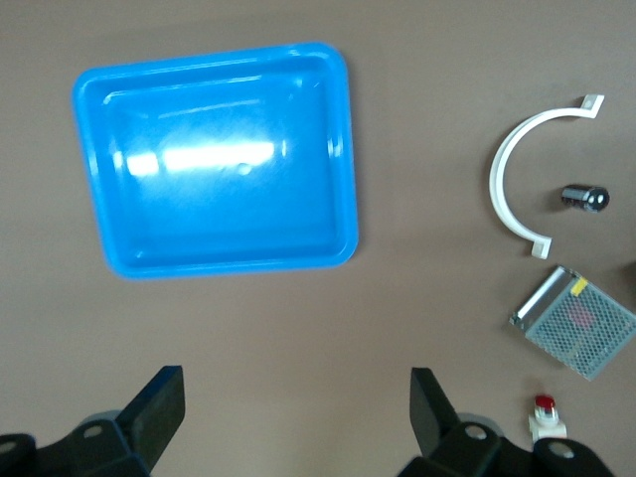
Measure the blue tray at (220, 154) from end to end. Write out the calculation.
Actual size ≈ 33.7 cm
Opposite edges: (88, 175), (352, 151)
Size in the image = sqrt((352 - 88)^2 + (175 - 151)^2) = 265 px
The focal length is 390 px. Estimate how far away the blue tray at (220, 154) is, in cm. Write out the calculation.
Distance = focal length * actual size / size in the image = 390 * 33.7 / 265 = 49.6 cm
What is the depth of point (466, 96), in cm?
46.4
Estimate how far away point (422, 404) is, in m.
0.131
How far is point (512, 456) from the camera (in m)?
0.101
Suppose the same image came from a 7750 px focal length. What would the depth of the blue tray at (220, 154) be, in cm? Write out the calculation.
Distance = focal length * actual size / size in the image = 7750 * 33.7 / 265 = 985.6 cm
